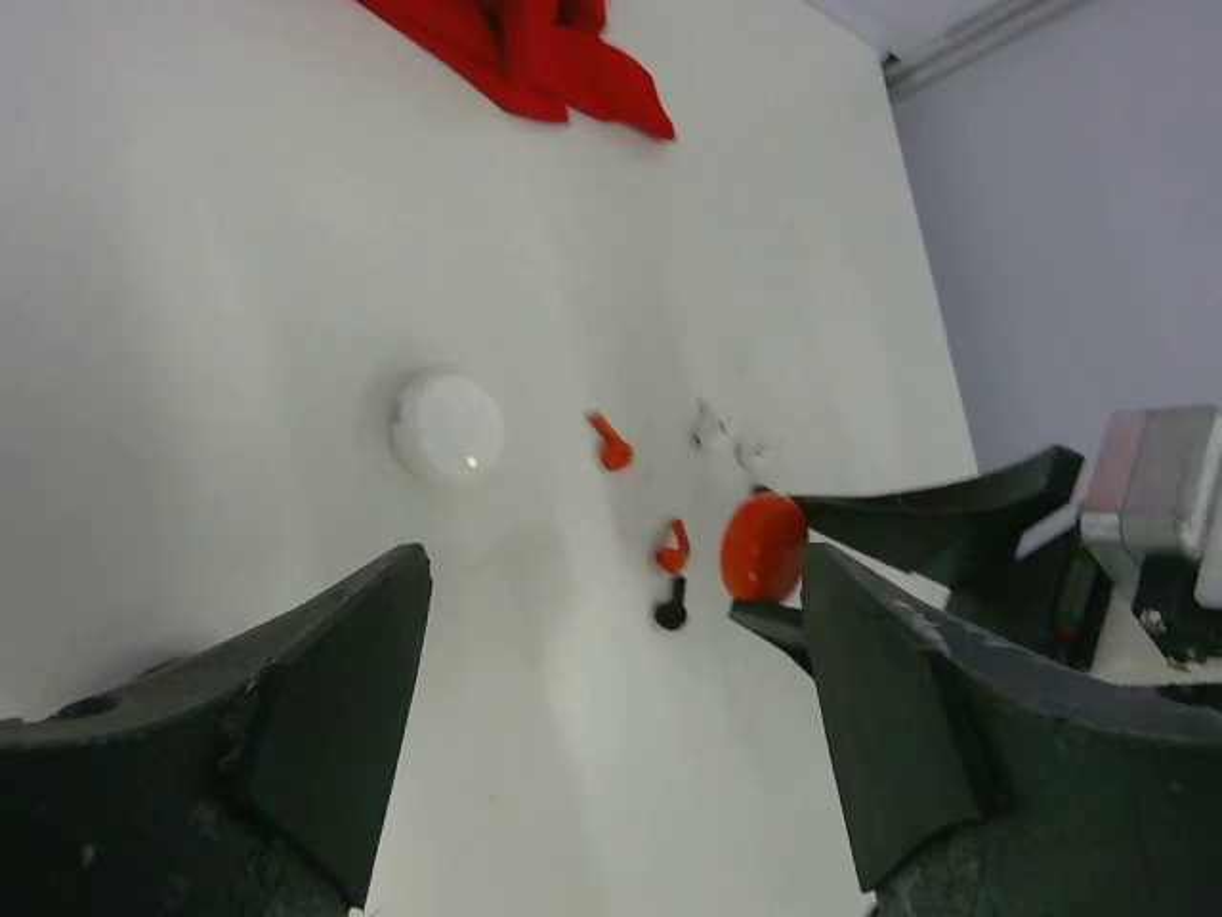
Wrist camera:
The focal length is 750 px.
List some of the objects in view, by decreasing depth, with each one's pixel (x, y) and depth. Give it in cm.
small white plastic piece: [753, 455], 46.9 cm
small white plastic piece: [709, 432], 43.6 cm
small red plastic piece: [674, 558], 39.3 cm
small black plastic piece: [671, 614], 38.5 cm
small red plastic piece: [615, 453], 37.5 cm
red cloth: [537, 60], 35.8 cm
small white plastic piece: [445, 428], 29.5 cm

